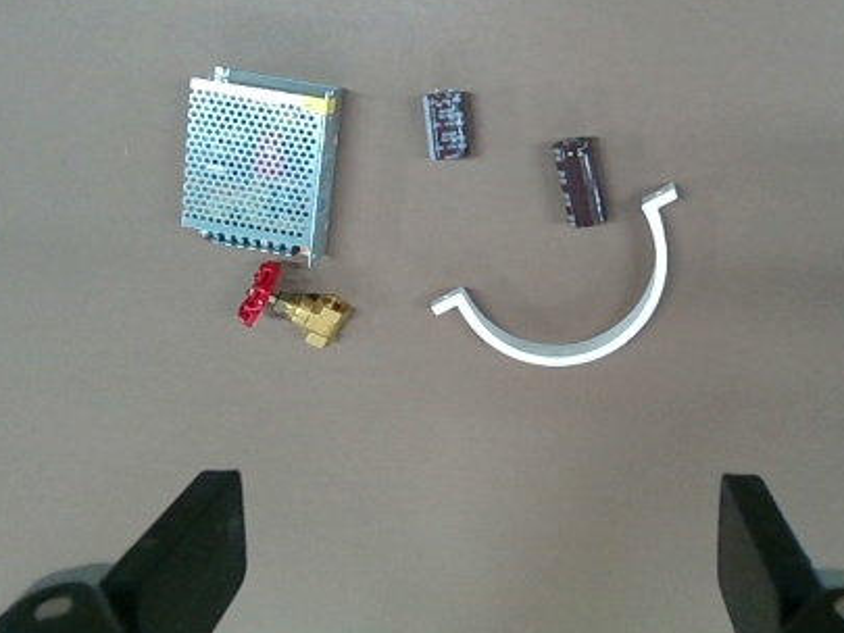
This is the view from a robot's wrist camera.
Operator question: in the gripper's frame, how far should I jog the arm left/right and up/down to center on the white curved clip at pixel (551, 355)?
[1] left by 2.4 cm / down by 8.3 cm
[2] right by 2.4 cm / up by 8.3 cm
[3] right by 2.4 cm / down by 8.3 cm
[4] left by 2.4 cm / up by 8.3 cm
[3]
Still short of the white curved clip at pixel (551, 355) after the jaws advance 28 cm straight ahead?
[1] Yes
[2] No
[1]
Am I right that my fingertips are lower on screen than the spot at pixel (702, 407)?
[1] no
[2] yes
[2]
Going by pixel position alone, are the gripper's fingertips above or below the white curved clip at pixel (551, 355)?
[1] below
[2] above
[1]
